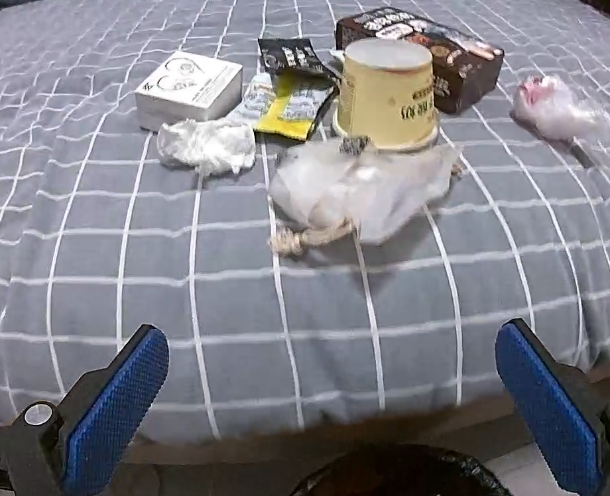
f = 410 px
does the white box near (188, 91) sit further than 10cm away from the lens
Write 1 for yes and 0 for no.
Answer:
1
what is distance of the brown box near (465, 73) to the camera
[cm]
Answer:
30.5cm
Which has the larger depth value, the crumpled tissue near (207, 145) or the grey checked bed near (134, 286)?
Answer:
the crumpled tissue
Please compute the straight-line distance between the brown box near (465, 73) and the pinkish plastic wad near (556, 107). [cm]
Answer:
8.9cm
